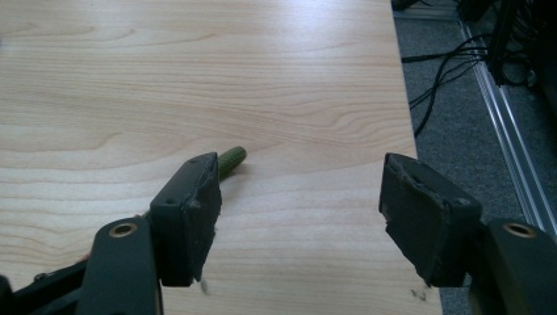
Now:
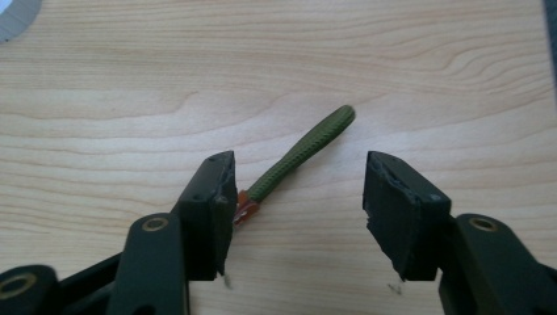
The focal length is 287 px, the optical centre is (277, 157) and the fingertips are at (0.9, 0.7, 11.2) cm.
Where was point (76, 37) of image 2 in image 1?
[22, 82]
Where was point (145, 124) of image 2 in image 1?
[66, 157]
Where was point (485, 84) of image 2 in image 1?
[363, 139]
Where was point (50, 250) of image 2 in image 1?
out of view
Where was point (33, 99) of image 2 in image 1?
out of view
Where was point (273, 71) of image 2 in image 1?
[191, 120]
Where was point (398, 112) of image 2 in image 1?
[292, 157]
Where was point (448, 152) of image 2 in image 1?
[331, 193]
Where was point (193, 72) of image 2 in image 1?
[120, 117]
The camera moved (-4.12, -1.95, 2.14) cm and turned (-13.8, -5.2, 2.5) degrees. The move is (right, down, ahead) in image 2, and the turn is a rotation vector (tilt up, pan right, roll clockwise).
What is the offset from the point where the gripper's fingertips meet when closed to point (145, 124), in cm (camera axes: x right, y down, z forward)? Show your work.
Same point in image 1: (66, 157)
Lens distortion: small
With the camera's turn undone = (66, 157) rotated by (13.8, 5.2, -2.5) degrees = (98, 97)
Disparity in x = 98 − 145 = -47 px
Pixels from centre = 98 − 277 = -179 px
Depth = (focal length × move right − pixels from centre × move ahead) / disparity = (287 × (-4.12) − (-179) × 2.14) / (-47) = (-1182.44 − (-383.06)) / (-47) = -799.38 / (-47) = 17.0 cm
Right of the camera = (x − centre x) × depth / focal length = (145 − 277) × 17.0 / 287 = -7.8 cm
Down from the camera = (y − centre y) × depth / focal length = (124 − 157) × 17.0 / 287 = -2.0 cm
Offset = (right, down, depth) − fingertips = (-7.8, -2.0, 17.0) − (0.9, 0.7, 11.2) = (-8.7, -2.7, 5.8) cm
Would the fingertips close on that exact spot? no
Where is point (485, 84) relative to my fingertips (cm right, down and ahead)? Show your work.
Same point in image 1: (363, 139)
Lens distortion: small
With the camera's turn undone = (363, 139) rotated by (13.8, 5.2, -2.5) degrees = (395, 60)
Disparity in x = 395 − 485 = -90 px
Pixels from centre = 395 − 277 = 118 px
Depth = (focal length × move right − pixels from centre × move ahead) / disparity = (287 × (-4.12) − 118 × 2.14) / (-90) = (-1182.44 − 252.52) / (-90) = -1434.96 / (-90) = 15.9 cm
Right of the camera = (x − centre x) × depth / focal length = (485 − 277) × 15.9 / 287 = 11.5 cm
Down from the camera = (y − centre y) × depth / focal length = (84 − 157) × 15.9 / 287 = -4.0 cm
Offset = (right, down, depth) − fingertips = (11.5, -4.0, 15.9) − (0.9, 0.7, 11.2) = (10.6, -4.7, 4.7) cm
Would the fingertips close on that exact spot? no
